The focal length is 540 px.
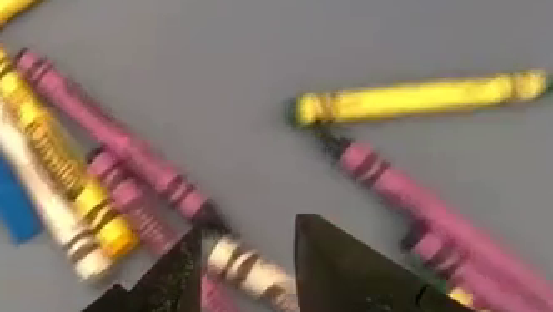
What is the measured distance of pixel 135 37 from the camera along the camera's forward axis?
18.0 centimetres

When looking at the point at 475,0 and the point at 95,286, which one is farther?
the point at 475,0

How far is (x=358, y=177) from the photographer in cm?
16.5

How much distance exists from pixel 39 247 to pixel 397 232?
0.101 meters

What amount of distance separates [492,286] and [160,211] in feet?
0.292

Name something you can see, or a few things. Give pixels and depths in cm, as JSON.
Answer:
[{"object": "whitish crayon", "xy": [250, 276], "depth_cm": 14.3}]

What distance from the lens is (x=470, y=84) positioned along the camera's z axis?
0.181m

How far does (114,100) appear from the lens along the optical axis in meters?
0.167

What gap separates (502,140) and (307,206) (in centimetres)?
6.6

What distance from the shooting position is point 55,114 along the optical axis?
0.520ft

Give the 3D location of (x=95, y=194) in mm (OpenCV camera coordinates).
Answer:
(-51, 11, 145)

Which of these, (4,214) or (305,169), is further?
(305,169)

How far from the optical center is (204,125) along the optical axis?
16.8 centimetres

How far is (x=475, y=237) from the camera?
156 mm

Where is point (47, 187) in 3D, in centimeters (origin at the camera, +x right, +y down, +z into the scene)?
(-6.5, 0.9, 14.4)

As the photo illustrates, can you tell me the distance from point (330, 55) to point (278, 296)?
8.4 centimetres

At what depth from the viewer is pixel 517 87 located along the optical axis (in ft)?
0.603

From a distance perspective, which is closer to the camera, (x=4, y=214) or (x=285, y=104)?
(x=4, y=214)
